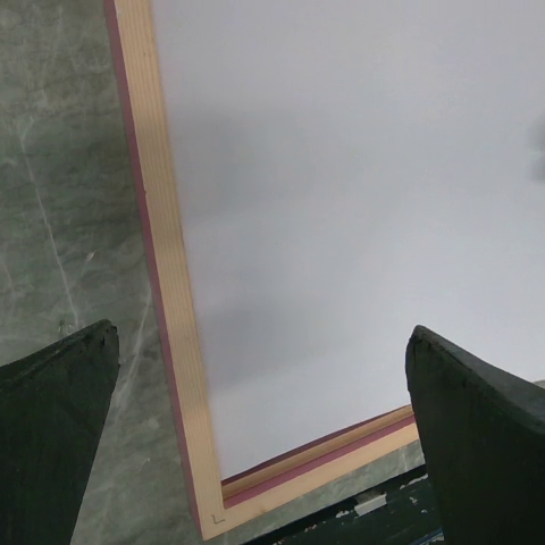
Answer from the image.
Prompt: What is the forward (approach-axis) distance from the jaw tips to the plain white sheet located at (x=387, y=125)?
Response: Around 19.3 centimeters forward.

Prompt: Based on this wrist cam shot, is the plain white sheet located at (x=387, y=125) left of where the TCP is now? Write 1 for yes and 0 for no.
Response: 0

